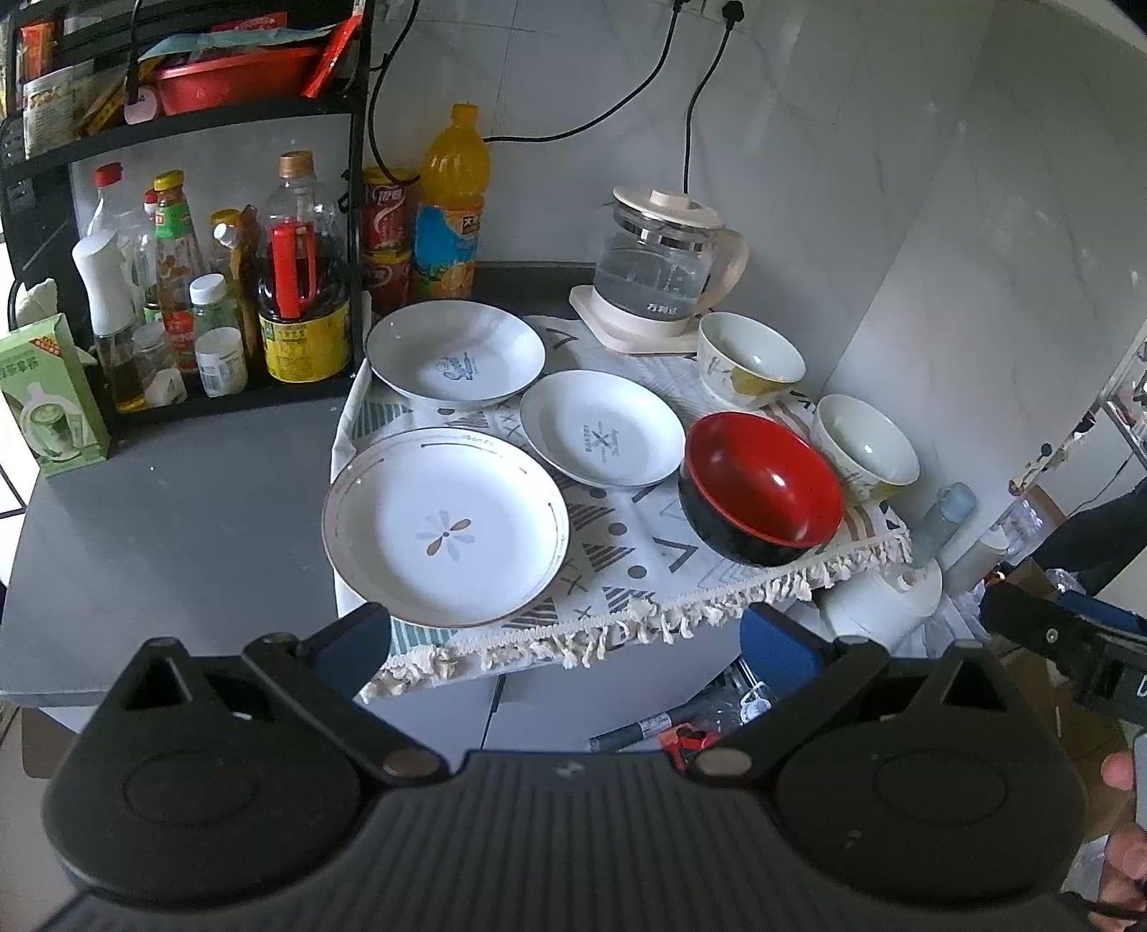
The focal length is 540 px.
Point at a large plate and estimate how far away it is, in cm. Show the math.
Pixel: (448, 525)
Edges: (323, 510), (567, 545)
Size in the image = sqrt((567 - 323)^2 + (545 - 510)^2) = 246 px
Real size: about 20.2 cm
Distance from the camera = focal length * real size / size in the image = 540 * 20.2 / 246 = 44.3 cm
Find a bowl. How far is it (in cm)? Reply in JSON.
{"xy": [866, 448], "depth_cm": 62.2}
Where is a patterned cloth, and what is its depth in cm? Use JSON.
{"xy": [639, 577], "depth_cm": 46.3}
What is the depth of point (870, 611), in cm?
90.2
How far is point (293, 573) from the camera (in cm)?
39.7
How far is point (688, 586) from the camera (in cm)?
46.9
